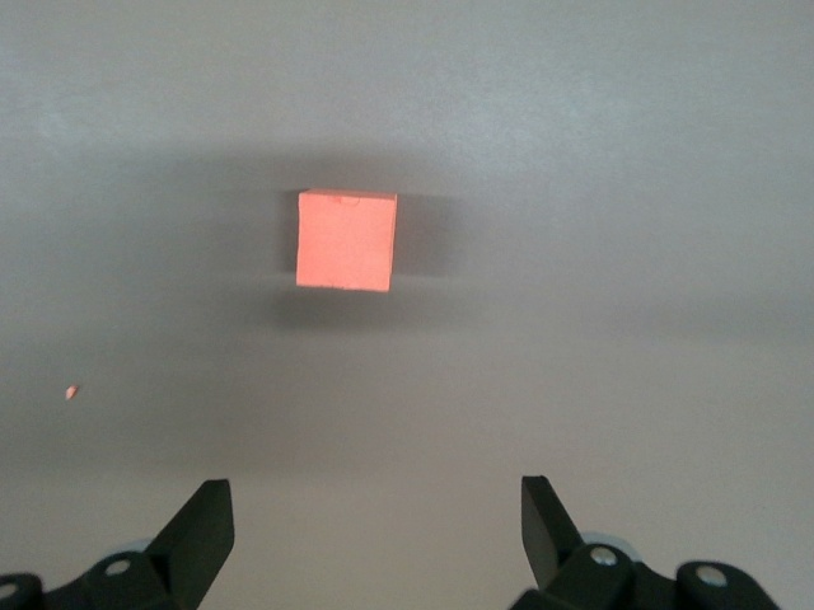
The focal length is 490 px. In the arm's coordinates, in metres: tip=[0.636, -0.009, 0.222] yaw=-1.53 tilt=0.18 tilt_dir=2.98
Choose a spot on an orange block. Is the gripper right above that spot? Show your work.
Orange block: at (346, 225)
Where the gripper would land: (404, 296)
Error right in the image ~ -0.034 m
Error up in the image ~ 0.062 m
Image right, in the arm's axes = (cos(yaw), sin(yaw)) = (cos(-1.53), sin(-1.53)) = (0.041, -0.999)
Image up, in the arm's axes = (-sin(yaw), cos(yaw)) = (0.999, 0.041)
Move = error right * image right + error up * image up = -0.034 * (0.041, -0.999) + 0.062 * (0.999, 0.041) = (0.061, 0.037) m
Goal = tip + move = (0.636, -0.009) + (0.061, 0.037) = (0.697, 0.028) m
Distance to move = sqrt(0.061**2 + 0.037**2) = 0.071 m
Lined up (within 0.02 m)? 0.071 >= 0.02, so no
